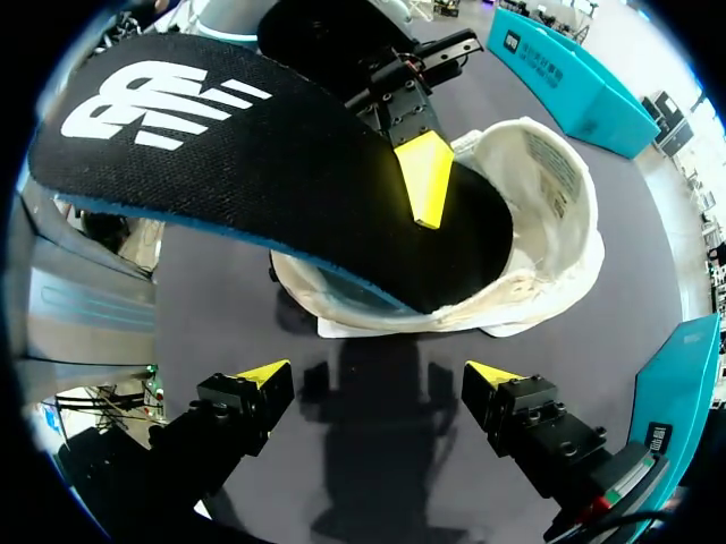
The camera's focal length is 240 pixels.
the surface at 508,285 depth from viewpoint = 9.8 centimeters
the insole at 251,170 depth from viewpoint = 4.2 centimeters
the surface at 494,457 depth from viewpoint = 16.5 centimeters
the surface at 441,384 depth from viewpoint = 18.5 centimeters
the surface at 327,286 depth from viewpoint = 10.7 centimeters
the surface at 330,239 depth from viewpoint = 5.9 centimeters
